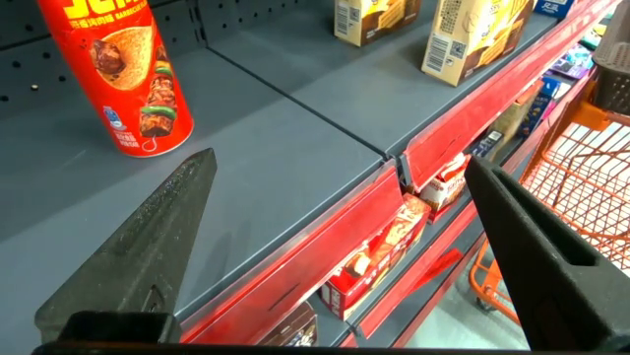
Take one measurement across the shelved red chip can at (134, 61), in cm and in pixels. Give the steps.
Physical span ~ 6.0 cm
Opposite edges: (82, 84), (165, 49)
Span in the image = sqrt((165 - 82)**2 + (84 - 49)**2) = 90 px
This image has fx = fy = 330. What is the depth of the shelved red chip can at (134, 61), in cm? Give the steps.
Depth = focal length * physical span / span in the image = 330 * 6.0 / 90 = 22.0 cm
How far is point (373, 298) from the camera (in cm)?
59.9
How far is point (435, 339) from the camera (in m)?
0.984
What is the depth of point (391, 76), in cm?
33.5
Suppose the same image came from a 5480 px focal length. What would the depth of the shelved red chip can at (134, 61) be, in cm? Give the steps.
Depth = focal length * physical span / span in the image = 5480 * 6.0 / 90 = 365.3 cm
